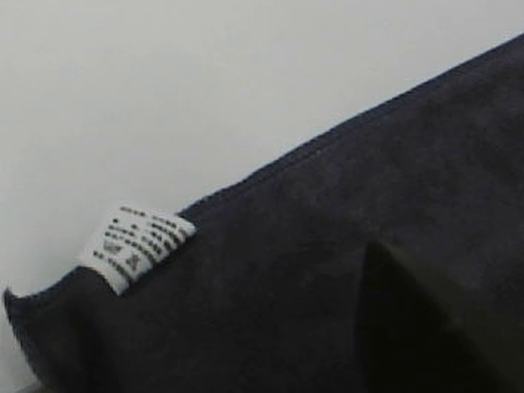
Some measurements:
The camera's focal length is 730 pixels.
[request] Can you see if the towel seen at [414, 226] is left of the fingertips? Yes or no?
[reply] no
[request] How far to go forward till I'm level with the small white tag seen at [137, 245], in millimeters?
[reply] 85 mm forward.
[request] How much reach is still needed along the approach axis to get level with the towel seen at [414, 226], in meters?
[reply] 0.08 m.
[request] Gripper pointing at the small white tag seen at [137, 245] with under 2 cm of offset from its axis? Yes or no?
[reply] no
